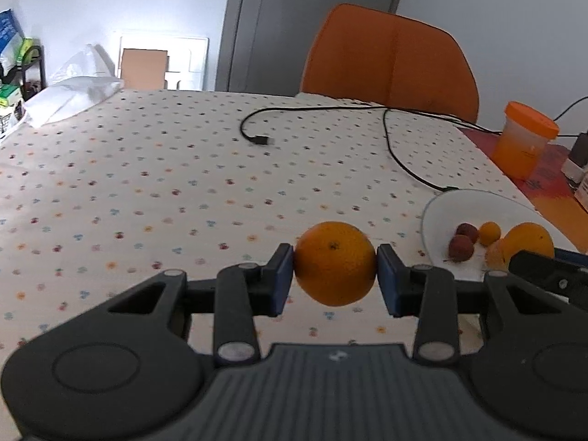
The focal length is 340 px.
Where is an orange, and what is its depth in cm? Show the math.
Position in the image: (334, 263)
Opposite edges: (335, 221), (335, 307)
Size in pixels = 307 - 221 = 86 px
Physical size ≈ 3.7 cm
Depth = focal length · physical size / size in pixels = 340 · 3.7 / 86 = 14.6 cm
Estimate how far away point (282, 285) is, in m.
0.111
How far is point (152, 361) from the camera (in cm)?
5.1
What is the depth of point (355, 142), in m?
0.471
